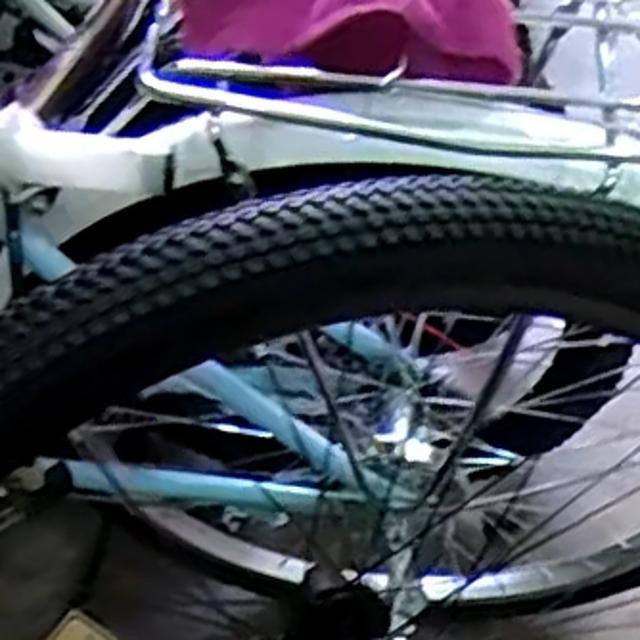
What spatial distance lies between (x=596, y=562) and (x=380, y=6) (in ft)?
1.957

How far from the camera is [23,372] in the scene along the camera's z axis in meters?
0.437

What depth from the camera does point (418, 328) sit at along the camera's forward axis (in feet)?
2.871

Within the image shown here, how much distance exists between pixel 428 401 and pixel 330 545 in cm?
13.6

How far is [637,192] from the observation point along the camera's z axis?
58.8 cm

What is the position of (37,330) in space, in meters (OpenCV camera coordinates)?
(-0.113, 0.004, 0.437)

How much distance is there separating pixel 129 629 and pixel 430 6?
726 millimetres

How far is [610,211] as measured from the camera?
0.490 meters

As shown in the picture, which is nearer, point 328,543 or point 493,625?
point 328,543

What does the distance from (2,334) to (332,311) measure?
136mm

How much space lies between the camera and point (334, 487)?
80.2 cm

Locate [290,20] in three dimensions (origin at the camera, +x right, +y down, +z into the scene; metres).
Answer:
(-0.016, -0.161, 0.586)

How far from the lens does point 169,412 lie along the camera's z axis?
890 mm

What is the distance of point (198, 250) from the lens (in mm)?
441

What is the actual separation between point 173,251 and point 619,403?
24.49 inches

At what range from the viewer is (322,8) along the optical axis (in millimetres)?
569

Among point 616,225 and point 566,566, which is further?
point 566,566

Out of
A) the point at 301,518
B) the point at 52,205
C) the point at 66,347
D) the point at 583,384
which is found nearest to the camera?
the point at 66,347

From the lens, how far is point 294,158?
0.597 meters

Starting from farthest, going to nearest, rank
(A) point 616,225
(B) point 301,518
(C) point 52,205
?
(B) point 301,518 > (C) point 52,205 > (A) point 616,225

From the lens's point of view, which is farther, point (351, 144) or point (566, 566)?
point (566, 566)

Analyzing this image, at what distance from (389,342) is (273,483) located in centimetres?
15.3

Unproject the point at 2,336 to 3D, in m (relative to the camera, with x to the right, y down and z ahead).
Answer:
(-0.127, 0.007, 0.439)
